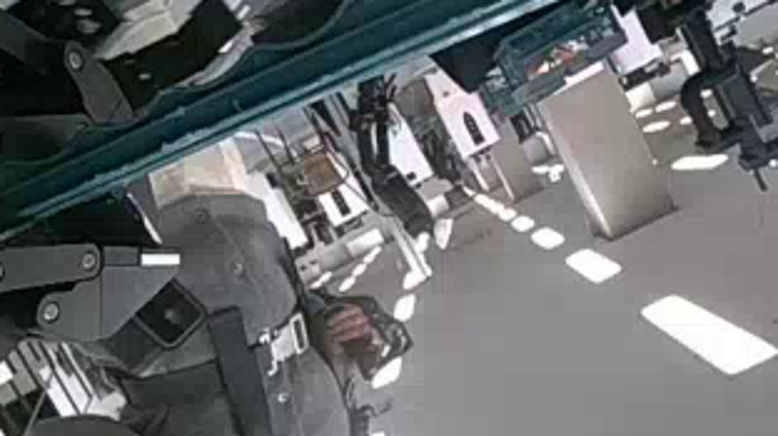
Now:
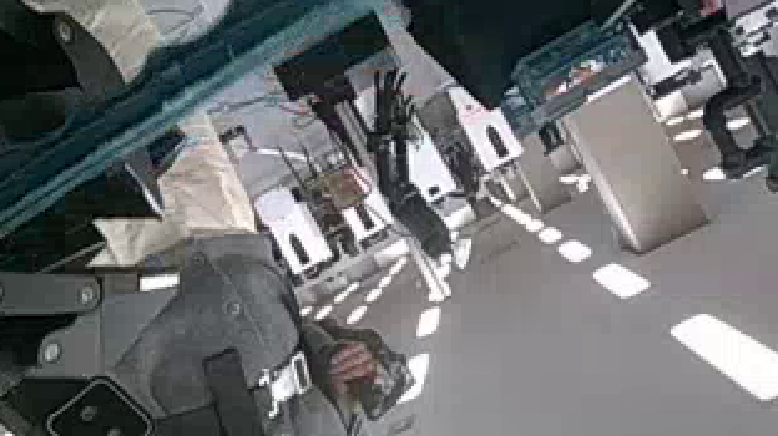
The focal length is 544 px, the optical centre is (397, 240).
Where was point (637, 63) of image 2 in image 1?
[618, 44]
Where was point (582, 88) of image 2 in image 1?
[563, 68]
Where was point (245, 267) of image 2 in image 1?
[245, 228]
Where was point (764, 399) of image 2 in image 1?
[731, 374]
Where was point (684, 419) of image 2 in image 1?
[656, 395]
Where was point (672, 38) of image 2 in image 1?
[653, 18]
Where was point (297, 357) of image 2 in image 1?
[296, 318]
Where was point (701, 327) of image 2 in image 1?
[671, 308]
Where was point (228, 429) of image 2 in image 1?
[229, 387]
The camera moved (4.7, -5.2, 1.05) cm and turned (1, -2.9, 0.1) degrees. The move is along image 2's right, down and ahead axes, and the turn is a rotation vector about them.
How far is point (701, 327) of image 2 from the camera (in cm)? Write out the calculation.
Same point in image 1: (671, 308)
Lens distortion: small
Without the rotation = (671, 308) rotated by (-1, 2.9, -0.1) degrees = (707, 319)
Shift in y = 319 - 327 = -8 px, too small to triangulate
Depth by eye ~ 355.7 cm
